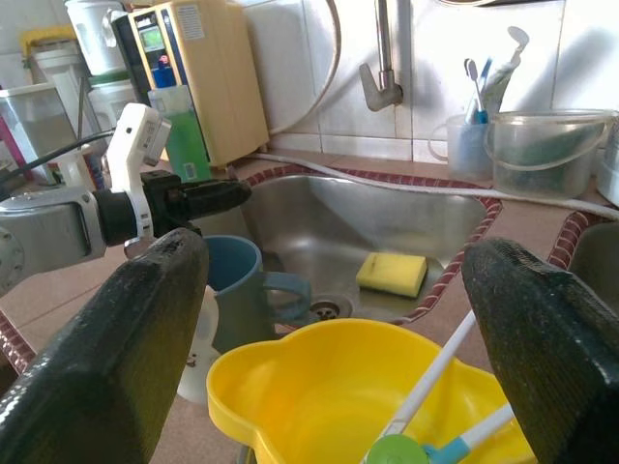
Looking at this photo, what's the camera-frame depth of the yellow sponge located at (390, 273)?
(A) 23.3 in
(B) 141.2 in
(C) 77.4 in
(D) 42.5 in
A
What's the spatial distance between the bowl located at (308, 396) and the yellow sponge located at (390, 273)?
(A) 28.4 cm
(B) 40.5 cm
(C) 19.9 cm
B
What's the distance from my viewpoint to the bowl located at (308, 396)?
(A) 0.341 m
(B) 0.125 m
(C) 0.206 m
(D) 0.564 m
C
